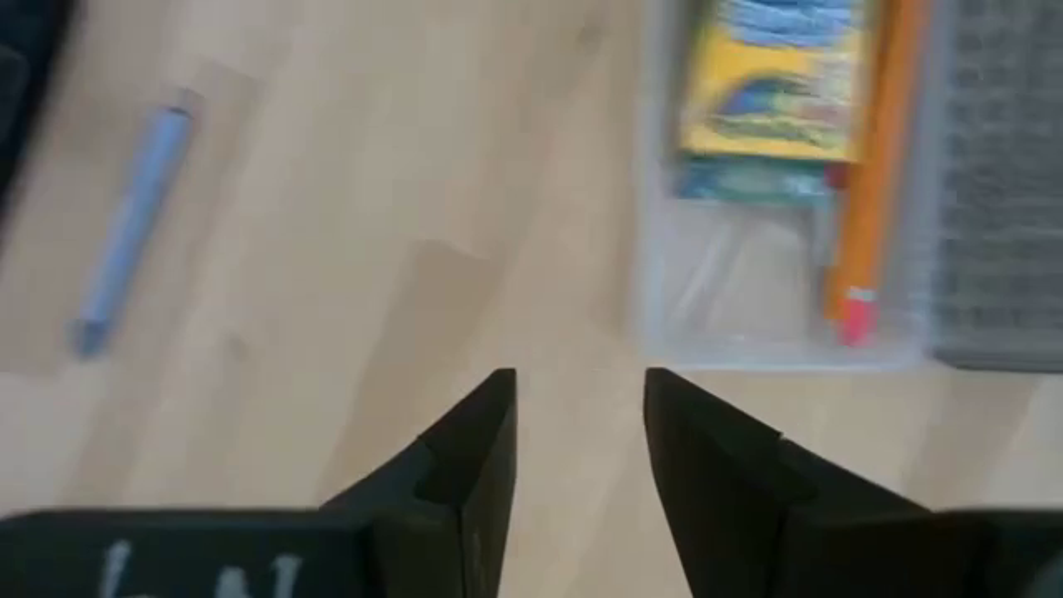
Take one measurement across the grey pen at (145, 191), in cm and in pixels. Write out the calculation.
Physical size ≈ 14.3 cm
Opposite edges: (81, 354), (186, 90)
Apparent size = √((186 - 81)² + (354 - 90)²) = 284 px
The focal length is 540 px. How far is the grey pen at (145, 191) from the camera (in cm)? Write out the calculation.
Depth = focal length · physical size / apparent size = 540 · 14.3 / 284 = 27.2 cm
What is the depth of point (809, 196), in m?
0.26
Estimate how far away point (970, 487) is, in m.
0.28
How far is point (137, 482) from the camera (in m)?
0.27
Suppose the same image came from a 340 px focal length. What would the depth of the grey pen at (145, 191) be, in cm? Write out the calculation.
Depth = focal length · physical size / apparent size = 340 · 14.3 / 284 = 17.1 cm
